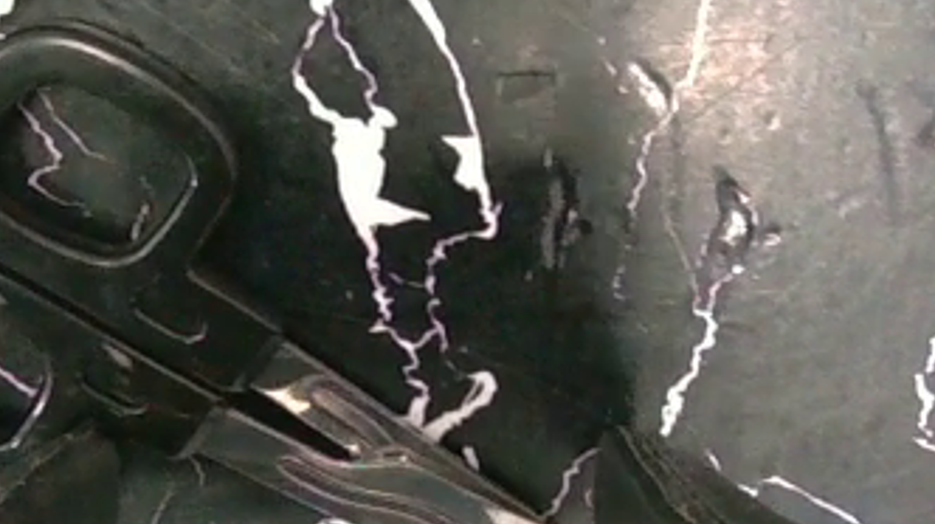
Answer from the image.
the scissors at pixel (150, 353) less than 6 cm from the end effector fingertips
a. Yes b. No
a
